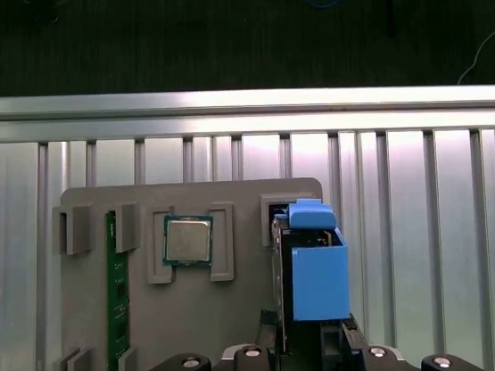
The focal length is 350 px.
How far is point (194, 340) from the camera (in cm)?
27.0
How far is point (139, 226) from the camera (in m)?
0.271
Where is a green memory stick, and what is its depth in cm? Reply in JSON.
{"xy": [118, 261], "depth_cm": 25.8}
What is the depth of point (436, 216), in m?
0.290
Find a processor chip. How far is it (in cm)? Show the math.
Pixel: (187, 233)
Edges: (187, 265), (188, 215)
Size in the image = √((188 - 187)² + (265 - 215)²) = 50 px
Real size ≈ 3.7 cm
Depth = focal length × real size / size in the image = 350 × 3.7 / 50 = 25.9 cm
